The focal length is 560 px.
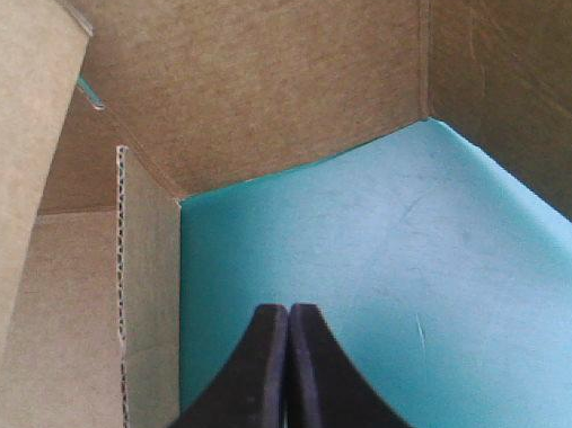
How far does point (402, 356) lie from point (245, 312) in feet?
0.20

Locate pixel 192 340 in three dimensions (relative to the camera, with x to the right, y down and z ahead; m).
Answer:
(-0.036, 0.049, 0.219)

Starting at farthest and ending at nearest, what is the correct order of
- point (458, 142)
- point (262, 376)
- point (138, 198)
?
point (458, 142), point (138, 198), point (262, 376)

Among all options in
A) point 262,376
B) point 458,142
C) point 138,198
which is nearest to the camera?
point 262,376

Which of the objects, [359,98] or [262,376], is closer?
[262,376]

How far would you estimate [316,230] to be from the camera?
0.22 m

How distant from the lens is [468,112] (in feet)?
0.63

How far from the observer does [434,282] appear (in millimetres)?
205

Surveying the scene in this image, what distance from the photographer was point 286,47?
162mm

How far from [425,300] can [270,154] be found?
7.9 cm

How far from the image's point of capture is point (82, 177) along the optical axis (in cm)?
20.8

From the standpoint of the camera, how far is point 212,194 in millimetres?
228

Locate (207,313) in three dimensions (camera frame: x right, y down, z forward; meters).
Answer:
(-0.031, 0.039, 0.220)

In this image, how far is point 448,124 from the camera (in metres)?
0.21

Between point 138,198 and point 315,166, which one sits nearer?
point 138,198

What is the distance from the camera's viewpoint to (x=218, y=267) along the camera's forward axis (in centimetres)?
22.2

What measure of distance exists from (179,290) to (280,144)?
2.80 inches

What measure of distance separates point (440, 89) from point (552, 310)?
0.09 meters

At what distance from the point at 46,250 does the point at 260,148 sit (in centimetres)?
10.5

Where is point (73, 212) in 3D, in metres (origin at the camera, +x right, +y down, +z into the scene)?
(-0.090, -0.001, 0.237)

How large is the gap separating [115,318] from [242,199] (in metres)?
0.07

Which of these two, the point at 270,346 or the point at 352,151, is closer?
the point at 270,346

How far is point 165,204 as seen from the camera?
20.4cm
